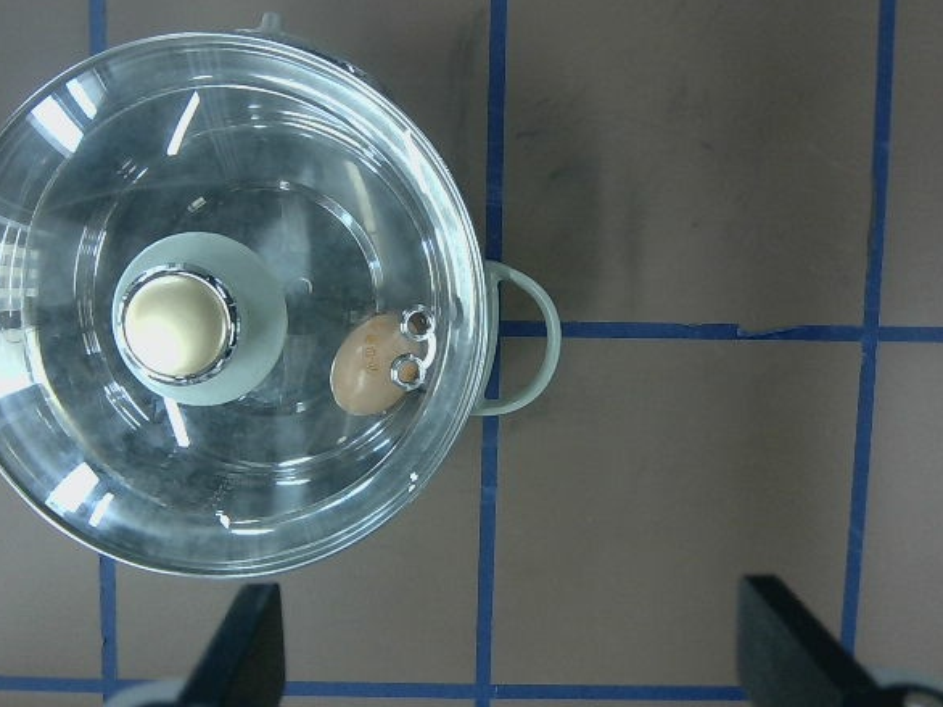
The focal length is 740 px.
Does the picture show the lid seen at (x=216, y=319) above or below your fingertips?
above

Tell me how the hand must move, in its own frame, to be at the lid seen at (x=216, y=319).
left: 9.6 centimetres, up: 4.9 centimetres, forward: 11.3 centimetres

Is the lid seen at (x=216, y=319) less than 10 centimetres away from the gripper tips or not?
no

